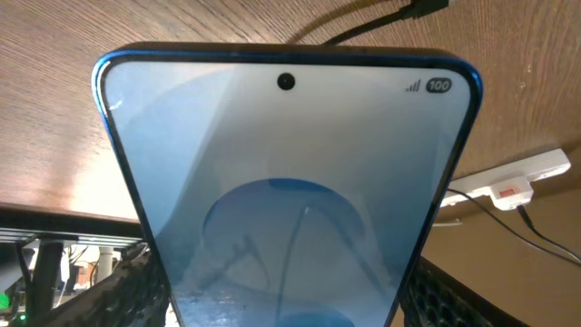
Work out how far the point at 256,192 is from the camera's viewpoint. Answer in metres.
I'd estimate 0.072 m.
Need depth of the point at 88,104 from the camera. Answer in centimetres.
It's about 19.6 cm away.
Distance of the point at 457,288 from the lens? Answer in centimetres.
Estimated at 7.4 cm.
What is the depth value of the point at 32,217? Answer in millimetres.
Depth: 341 mm.
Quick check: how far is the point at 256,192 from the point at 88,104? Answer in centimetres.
Somewhere around 18.4 cm.
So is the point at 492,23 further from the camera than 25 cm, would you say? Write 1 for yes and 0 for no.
0
